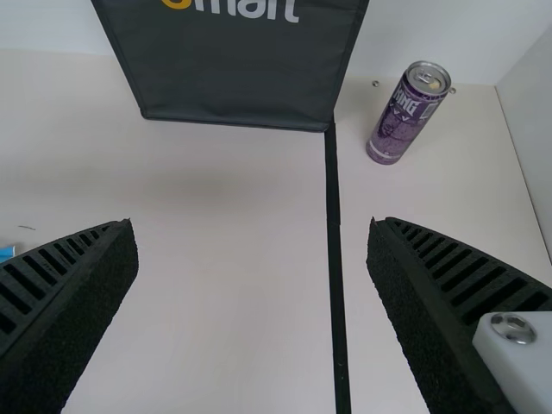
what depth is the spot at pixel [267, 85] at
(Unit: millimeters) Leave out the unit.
467
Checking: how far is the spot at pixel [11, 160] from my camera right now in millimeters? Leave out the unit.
482
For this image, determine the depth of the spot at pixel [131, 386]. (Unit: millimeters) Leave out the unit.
373
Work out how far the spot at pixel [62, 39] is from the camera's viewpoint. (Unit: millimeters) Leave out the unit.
557
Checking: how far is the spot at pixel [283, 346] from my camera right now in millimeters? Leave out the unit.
402
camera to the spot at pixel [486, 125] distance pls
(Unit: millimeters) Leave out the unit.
573
